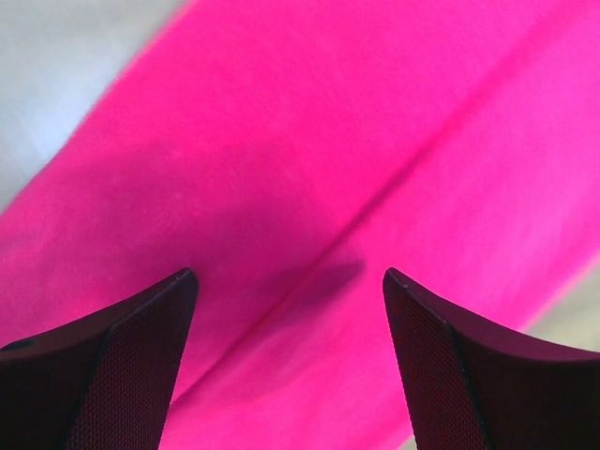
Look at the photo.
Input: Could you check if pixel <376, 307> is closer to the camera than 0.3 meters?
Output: Yes.
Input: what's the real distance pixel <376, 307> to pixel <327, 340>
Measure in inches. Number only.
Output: 1.1
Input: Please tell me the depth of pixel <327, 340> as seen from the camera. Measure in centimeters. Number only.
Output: 17.5
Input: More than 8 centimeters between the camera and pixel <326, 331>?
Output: Yes.
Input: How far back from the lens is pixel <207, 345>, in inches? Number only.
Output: 6.3
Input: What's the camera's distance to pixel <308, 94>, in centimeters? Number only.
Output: 13.3
